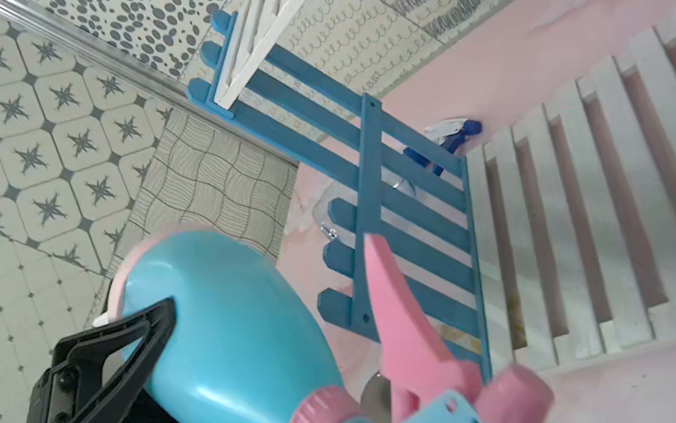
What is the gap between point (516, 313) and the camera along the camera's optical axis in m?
0.409

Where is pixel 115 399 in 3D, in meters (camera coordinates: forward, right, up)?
(0.208, -0.097, -0.075)

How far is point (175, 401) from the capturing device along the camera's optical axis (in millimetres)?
208

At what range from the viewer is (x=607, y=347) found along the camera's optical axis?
0.339 meters

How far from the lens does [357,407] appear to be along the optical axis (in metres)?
0.177

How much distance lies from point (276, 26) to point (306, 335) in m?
0.172

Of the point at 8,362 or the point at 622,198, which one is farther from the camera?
the point at 8,362

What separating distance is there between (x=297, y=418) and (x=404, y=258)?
235 mm

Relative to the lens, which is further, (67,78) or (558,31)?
(67,78)

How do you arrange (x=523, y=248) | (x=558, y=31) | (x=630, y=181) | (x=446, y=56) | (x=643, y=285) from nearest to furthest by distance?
(x=643, y=285)
(x=630, y=181)
(x=523, y=248)
(x=558, y=31)
(x=446, y=56)

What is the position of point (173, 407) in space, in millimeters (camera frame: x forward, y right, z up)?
(211, -72, -78)

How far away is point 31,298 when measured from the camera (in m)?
0.679

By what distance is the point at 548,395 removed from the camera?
13.4 centimetres

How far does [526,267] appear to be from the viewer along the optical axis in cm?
40.6

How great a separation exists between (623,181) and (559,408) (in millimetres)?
154

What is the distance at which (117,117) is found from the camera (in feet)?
2.682

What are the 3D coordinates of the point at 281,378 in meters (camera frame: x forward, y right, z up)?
(0.188, -0.022, -0.058)

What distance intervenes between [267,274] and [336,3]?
1.703 ft

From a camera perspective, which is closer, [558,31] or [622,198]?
[622,198]

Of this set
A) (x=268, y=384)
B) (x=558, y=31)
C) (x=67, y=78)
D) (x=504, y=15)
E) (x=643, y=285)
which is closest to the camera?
(x=268, y=384)

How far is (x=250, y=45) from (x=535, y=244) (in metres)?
0.262

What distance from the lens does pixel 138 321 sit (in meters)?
0.229

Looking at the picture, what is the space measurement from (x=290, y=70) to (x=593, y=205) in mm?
247
